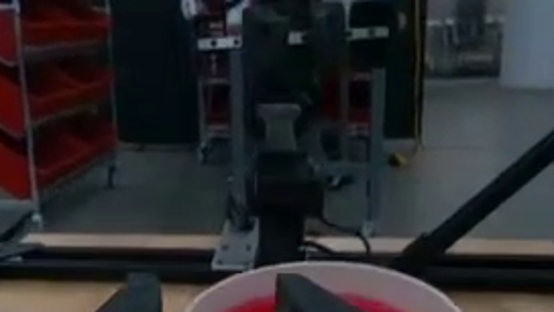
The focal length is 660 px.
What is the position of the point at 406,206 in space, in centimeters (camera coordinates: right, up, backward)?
(64.5, -26.5, -352.8)

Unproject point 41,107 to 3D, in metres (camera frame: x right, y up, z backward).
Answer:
(-1.132, 0.239, -3.061)

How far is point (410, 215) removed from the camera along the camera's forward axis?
3412 mm

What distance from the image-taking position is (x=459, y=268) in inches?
32.08

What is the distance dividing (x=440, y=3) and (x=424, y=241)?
505.1cm

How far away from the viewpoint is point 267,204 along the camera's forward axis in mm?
766

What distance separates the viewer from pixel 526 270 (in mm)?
813

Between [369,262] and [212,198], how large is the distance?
2.745 meters

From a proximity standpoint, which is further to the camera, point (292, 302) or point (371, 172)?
point (371, 172)

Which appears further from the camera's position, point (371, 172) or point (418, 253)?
point (371, 172)

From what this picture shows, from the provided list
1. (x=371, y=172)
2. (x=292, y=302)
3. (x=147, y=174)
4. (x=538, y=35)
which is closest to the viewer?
(x=292, y=302)

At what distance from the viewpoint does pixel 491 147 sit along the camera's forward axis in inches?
190.70

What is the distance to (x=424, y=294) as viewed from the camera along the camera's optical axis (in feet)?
1.295

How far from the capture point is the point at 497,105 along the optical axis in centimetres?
565.0

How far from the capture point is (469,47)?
221.47 inches

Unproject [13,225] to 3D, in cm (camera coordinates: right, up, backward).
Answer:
(-136.2, -35.6, -324.0)

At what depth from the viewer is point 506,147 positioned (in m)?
4.853

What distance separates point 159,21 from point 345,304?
14.068ft

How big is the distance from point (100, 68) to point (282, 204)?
10.601 feet

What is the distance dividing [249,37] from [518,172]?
0.353 m

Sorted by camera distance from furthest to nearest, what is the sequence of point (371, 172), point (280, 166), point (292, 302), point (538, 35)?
point (538, 35) > point (371, 172) > point (280, 166) > point (292, 302)

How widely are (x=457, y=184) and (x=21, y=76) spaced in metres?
2.502

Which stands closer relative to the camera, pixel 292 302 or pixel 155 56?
pixel 292 302
